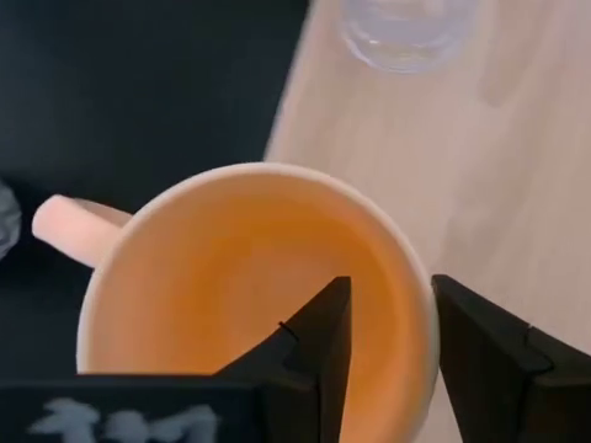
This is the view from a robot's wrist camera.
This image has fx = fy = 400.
Prompt: On the image's horizontal axis, does the yellow mug located at 211,265 fall left or right of the handle located at 76,225?
Response: right

Prompt: Quick one: down or up in the image to get the gripper lined up with the handle located at 76,225?
Response: up

